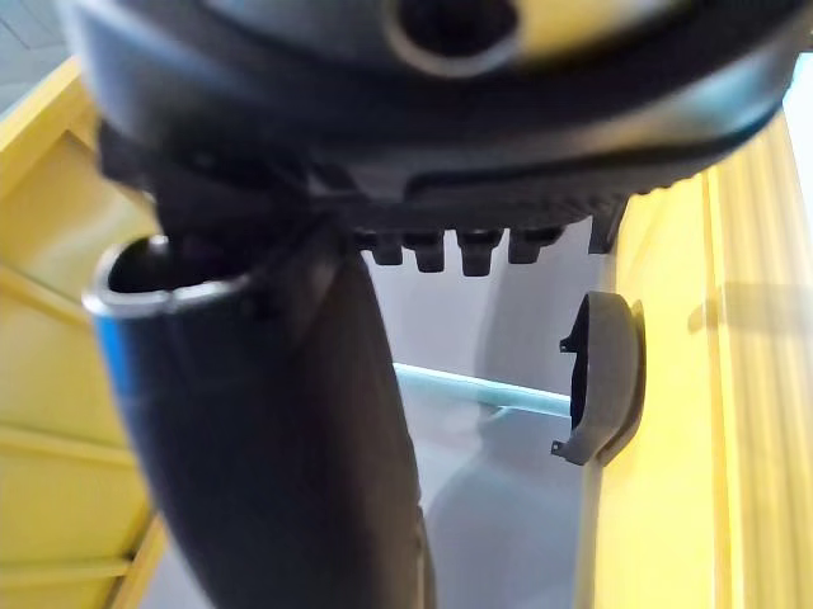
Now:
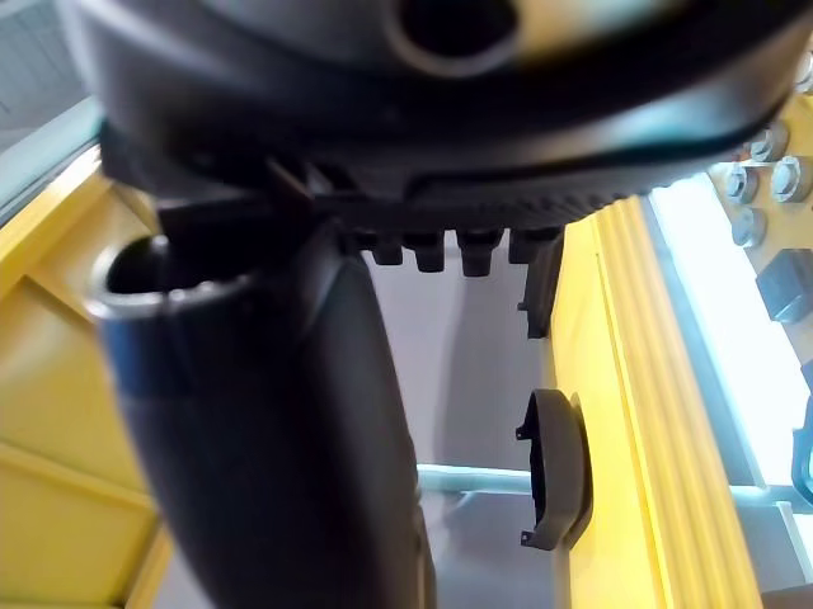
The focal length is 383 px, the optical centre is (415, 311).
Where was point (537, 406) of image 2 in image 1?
[590, 309]
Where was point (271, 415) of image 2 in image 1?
on the gripper
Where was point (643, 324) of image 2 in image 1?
[759, 184]
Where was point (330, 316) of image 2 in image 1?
on the gripper
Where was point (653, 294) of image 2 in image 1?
[779, 149]
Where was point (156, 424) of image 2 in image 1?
on the gripper
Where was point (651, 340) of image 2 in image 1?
[766, 205]
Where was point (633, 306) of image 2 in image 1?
[747, 162]
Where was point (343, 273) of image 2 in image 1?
on the gripper
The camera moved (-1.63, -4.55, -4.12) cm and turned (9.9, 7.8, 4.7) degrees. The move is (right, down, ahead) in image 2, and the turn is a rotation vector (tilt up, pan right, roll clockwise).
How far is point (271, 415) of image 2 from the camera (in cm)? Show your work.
In image 1: it moves with the camera, so can't triangulate
Estimated depth ≈ 5.1 cm
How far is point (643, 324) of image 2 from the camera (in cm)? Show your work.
In image 1: (759, 184)
Lens distortion: small
With the camera's turn undone = (759, 184) rotated by (-9.9, -7.8, -4.7) degrees = (656, 241)
Shift in y = 241 − 324 = -83 px
Pixels from centre = 241 − 311 = -70 px
Depth = (focal length × move down − pixels from centre × move ahead) / shift = (383 × (-4.55) − (-70) × (-4.12)) / (-83) = (-1742.65 − 288.4) / (-83) = -2031.05 / (-83) = 24.5 cm
